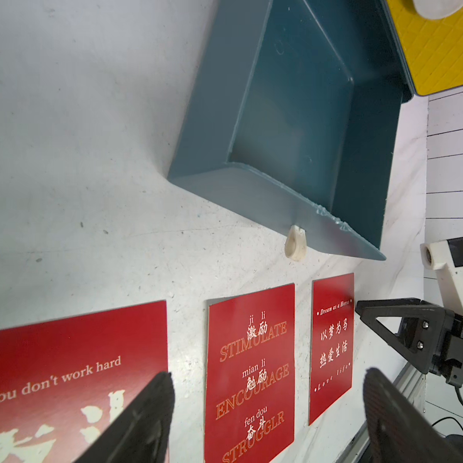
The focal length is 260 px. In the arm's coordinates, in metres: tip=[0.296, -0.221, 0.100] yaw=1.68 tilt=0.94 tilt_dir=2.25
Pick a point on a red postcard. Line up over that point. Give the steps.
Red postcard: at (248, 433)
Spot straight below the gripper: (156, 326)
Gap right in the image ≈ 0.075 m
Gap up in the image ≈ -0.100 m
Image right, in the arm's axes = (cos(yaw), sin(yaw)) = (cos(1.68), sin(1.68)) = (-0.109, 0.994)
Image up, in the arm's axes = (-sin(yaw), cos(yaw)) = (-0.994, -0.109)
Move = gap right * image right + gap up * image up = 0.075 * (-0.109, 0.994) + (-0.100) * (-0.994, -0.109) = (0.091, 0.085) m
Target = tip + move = (0.296, -0.221) + (0.091, 0.085) = (0.387, -0.136) m
Distance to move = sqrt(0.091^2 + 0.085^2) = 0.125 m
Lined up already (within 0.02 m)? 0.125 >= 0.02, so no
